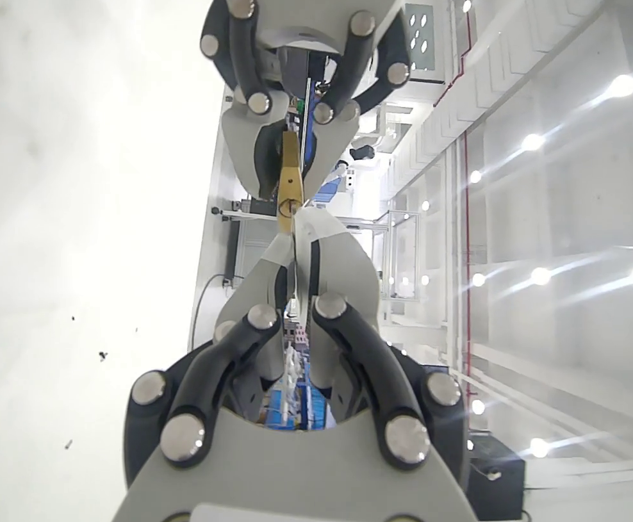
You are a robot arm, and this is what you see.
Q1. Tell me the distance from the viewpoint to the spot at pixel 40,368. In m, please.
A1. about 0.194 meters

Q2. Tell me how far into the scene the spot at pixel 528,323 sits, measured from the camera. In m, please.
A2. about 3.819 meters

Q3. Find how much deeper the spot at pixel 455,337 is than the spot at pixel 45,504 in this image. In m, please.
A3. about 4.684 meters

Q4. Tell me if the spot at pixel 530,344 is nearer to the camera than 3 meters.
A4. no

